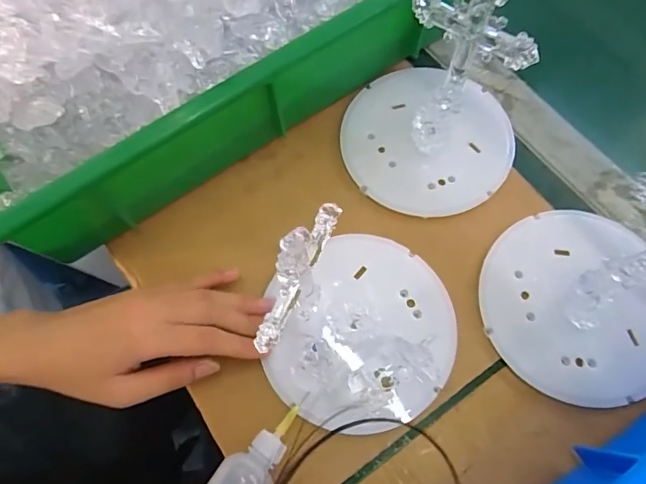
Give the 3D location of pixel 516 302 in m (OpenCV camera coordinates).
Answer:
(0.132, 0.041, 0.312)

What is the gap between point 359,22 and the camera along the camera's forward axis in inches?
11.82

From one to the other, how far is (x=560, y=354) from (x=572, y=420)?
0.041 m

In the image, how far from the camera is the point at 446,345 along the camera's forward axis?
30.3 cm

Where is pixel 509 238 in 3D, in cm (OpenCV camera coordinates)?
(13.3, -0.3, 32.7)

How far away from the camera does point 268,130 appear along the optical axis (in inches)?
14.00

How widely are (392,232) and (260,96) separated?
0.133m

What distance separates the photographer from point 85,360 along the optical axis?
0.902 ft

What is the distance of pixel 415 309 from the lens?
31.3 centimetres

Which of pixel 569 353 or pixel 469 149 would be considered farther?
pixel 469 149

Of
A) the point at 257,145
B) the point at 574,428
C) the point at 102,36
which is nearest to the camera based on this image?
the point at 102,36

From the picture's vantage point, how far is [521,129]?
369 millimetres

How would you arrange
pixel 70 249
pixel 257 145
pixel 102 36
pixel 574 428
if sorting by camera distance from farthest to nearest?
1. pixel 257 145
2. pixel 70 249
3. pixel 574 428
4. pixel 102 36

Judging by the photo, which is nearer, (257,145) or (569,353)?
(569,353)

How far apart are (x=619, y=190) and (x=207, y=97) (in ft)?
1.011

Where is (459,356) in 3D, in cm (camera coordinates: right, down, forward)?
(9.0, 7.6, 30.4)

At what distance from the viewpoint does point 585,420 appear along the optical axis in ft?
0.949

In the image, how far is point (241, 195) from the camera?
14.28 inches

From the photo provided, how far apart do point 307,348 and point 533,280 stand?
0.531ft

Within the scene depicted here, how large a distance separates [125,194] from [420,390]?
23.0cm

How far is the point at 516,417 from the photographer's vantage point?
0.961 ft

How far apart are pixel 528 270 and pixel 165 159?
25.6 centimetres

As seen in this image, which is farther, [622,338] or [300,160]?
[300,160]
